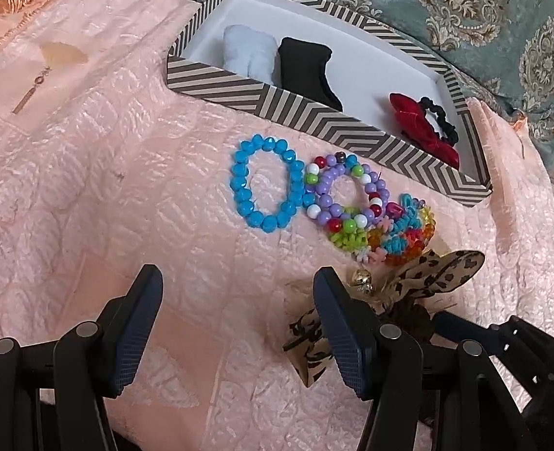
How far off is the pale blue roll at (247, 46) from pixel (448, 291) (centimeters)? 22.9 centimeters
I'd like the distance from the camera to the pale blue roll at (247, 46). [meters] 0.207 meters
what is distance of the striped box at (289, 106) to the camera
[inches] 8.5 inches
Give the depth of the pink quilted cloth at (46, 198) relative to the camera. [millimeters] 131 millimeters
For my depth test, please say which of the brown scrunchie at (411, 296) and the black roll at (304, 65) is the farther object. The black roll
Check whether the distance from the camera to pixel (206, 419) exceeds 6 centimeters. Yep
